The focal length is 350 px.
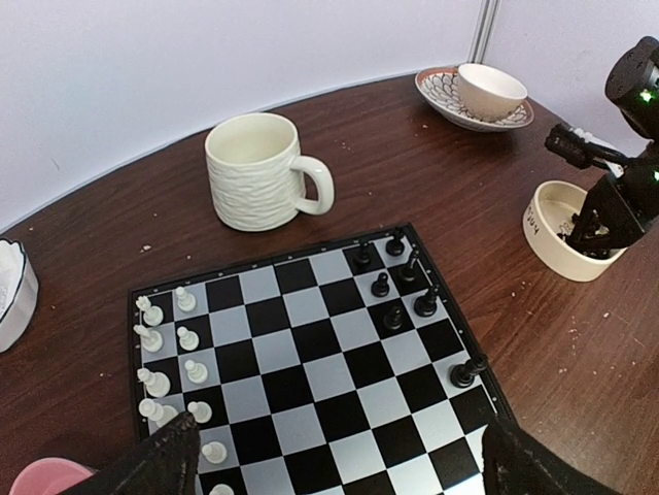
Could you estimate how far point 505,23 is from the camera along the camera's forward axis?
604mm

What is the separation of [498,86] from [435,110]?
124mm

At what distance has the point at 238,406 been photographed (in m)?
0.229

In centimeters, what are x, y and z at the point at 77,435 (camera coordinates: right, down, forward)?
(-22.2, 15.1, 21.0)

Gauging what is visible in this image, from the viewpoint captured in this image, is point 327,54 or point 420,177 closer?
point 420,177

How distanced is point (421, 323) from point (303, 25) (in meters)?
0.464

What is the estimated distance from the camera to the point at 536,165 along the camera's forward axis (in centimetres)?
45.0

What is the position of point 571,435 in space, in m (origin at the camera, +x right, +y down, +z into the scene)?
(0.204, 0.155, 0.228)

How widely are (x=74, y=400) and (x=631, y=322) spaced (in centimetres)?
57.7

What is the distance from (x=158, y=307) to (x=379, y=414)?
0.659 ft

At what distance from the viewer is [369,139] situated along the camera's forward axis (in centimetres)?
45.6

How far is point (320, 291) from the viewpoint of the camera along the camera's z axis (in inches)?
11.49

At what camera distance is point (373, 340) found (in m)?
0.266

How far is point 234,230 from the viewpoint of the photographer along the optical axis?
349mm

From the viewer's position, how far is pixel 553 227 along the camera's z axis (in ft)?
1.185

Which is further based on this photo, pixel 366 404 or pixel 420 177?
pixel 420 177

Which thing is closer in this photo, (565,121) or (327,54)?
(327,54)

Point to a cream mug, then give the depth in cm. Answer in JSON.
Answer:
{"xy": [257, 169], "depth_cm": 29.0}

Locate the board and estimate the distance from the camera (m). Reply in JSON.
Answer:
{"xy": [310, 352], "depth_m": 0.259}
